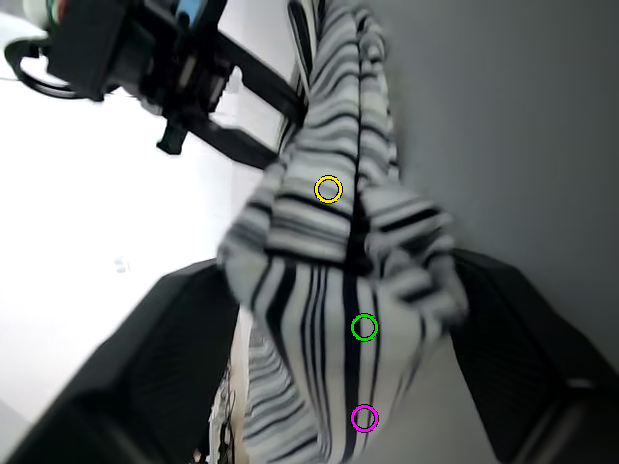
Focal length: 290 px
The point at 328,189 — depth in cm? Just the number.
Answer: 9.5
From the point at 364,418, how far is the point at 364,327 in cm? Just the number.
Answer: 2.8
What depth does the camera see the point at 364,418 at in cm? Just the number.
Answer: 7.8
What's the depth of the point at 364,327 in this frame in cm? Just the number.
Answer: 6.9
